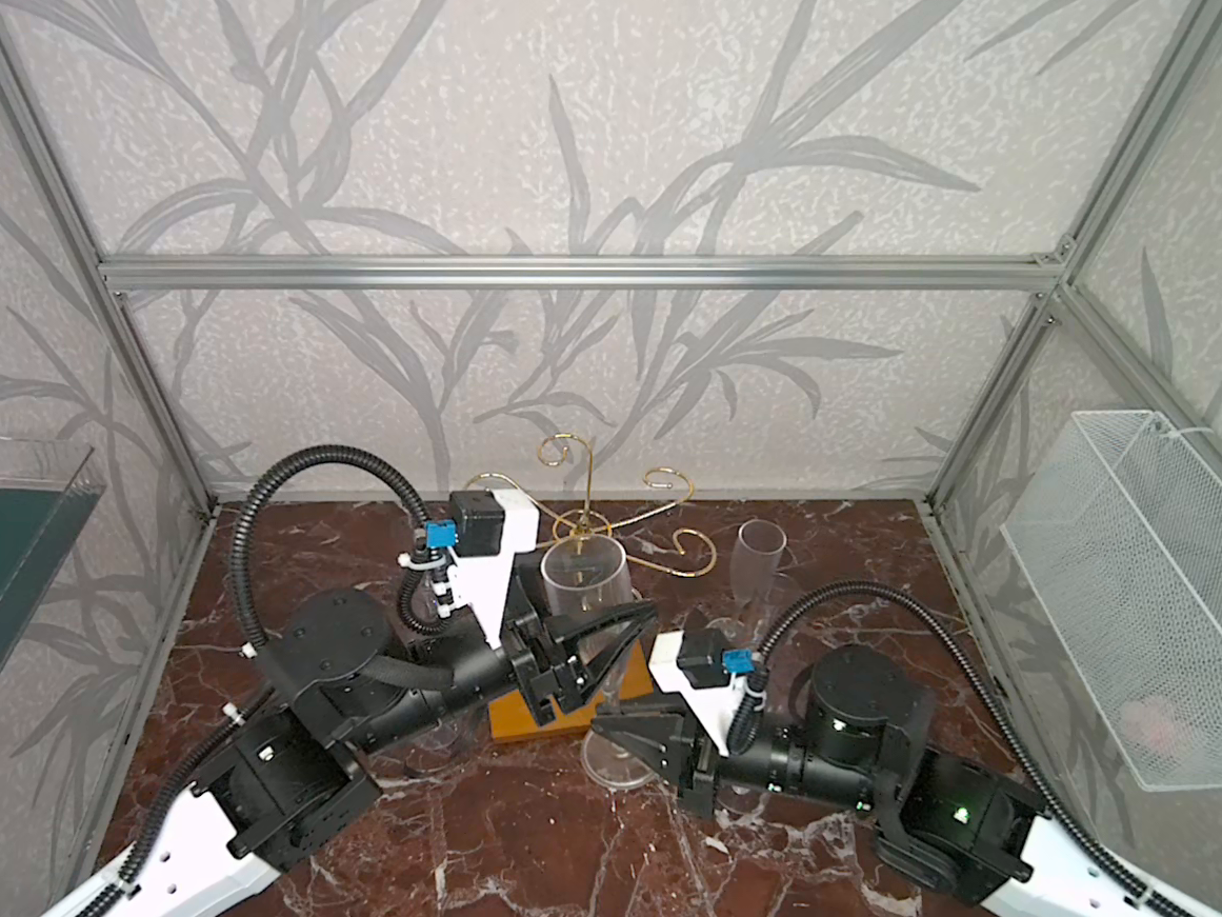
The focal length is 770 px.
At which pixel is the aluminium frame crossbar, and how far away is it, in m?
(961, 271), 0.955 m
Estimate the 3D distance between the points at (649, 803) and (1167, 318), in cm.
78.5
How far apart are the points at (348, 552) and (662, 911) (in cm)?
67.0
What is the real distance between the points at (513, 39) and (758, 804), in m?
0.883
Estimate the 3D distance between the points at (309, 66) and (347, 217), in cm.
15.8
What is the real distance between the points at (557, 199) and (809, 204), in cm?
30.4
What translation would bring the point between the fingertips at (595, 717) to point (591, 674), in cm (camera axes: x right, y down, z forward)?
-1.1, -4.9, -11.2
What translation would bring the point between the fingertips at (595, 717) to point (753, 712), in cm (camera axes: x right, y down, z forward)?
9.7, -2.2, -9.3
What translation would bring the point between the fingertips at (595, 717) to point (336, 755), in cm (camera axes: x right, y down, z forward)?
-16.2, -0.8, -15.4
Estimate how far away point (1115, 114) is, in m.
0.847
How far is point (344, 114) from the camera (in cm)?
84.8
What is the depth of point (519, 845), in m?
0.889
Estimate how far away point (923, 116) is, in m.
0.856
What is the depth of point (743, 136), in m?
0.872
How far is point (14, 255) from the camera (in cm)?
84.5
